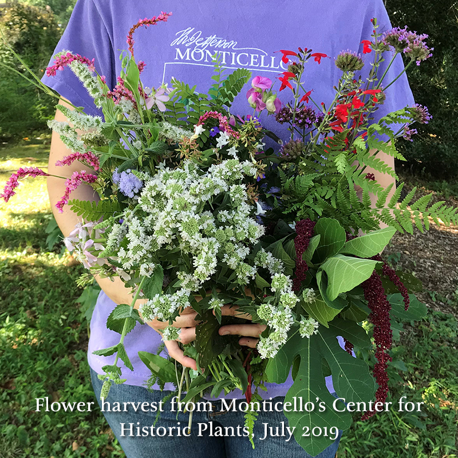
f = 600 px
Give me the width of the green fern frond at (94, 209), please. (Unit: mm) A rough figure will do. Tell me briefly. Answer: 26 mm wide.
